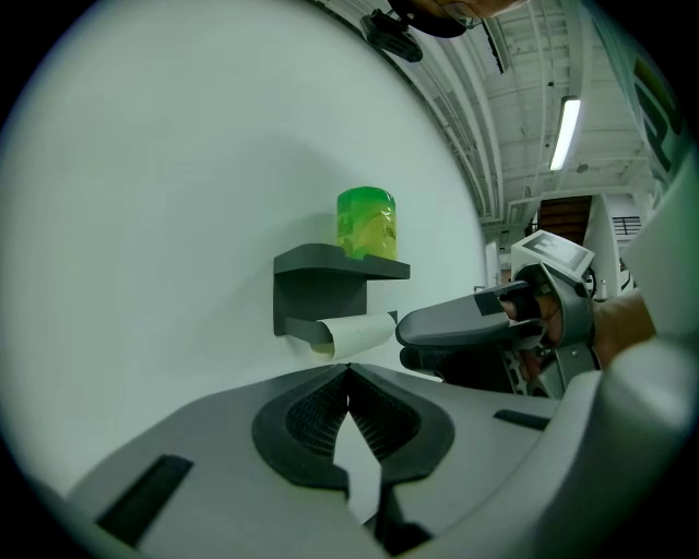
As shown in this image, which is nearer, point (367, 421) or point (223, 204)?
point (367, 421)

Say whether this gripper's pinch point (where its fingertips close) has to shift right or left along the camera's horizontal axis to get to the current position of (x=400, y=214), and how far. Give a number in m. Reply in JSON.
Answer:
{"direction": "right", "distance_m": 0.124}

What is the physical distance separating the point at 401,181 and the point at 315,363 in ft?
1.54

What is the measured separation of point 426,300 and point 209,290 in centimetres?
50.9

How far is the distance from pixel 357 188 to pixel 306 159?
0.10 meters

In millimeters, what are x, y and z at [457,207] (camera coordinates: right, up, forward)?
(683, 444, 872)

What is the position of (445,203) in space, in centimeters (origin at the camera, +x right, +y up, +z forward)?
(46.4, 35.9, 67.8)

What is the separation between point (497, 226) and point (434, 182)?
3198mm

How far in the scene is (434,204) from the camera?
565mm

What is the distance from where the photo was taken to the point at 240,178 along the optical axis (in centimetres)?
15.8

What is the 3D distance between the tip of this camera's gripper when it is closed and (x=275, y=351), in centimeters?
12.8

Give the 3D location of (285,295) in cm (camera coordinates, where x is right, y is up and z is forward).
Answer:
(-7.7, -2.0, 19.6)

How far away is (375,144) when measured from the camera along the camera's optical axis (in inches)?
13.07

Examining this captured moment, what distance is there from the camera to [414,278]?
421mm

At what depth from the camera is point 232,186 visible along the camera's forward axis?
0.498 feet

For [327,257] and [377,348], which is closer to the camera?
[327,257]

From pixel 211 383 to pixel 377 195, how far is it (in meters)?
0.29

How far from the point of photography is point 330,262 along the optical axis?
13.2 cm

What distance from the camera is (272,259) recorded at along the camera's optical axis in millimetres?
188

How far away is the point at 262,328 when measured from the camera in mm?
177

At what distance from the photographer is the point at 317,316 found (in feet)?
0.74

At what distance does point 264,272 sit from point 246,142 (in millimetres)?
173

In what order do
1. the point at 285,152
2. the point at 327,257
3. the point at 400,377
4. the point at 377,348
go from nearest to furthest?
the point at 400,377, the point at 327,257, the point at 285,152, the point at 377,348

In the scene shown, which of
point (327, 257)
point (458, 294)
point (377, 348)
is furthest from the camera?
point (458, 294)

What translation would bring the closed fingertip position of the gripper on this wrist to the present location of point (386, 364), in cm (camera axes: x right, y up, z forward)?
(7.7, -13.5, 22.4)

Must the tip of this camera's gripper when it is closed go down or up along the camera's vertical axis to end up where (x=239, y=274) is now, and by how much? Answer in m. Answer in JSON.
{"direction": "up", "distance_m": 0.058}

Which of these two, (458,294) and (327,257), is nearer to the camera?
(327,257)
